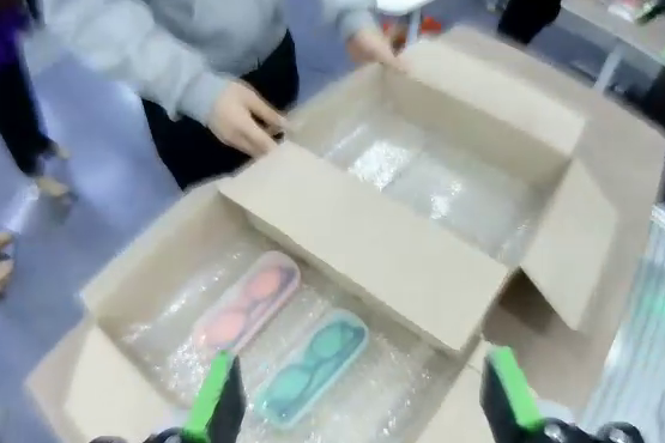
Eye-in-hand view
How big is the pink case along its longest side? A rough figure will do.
17 centimetres

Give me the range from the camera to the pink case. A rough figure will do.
56 centimetres

